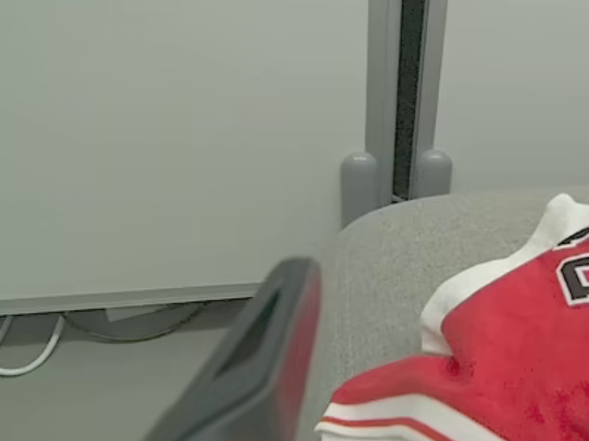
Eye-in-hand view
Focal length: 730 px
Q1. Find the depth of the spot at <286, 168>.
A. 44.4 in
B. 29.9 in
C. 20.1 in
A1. B. 29.9 in

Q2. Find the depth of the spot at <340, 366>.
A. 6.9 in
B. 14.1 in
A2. B. 14.1 in

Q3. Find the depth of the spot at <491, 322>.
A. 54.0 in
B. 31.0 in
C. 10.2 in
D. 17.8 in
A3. C. 10.2 in

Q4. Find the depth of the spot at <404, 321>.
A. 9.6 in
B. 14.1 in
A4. B. 14.1 in

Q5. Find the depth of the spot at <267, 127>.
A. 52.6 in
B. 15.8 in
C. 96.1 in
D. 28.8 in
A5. D. 28.8 in

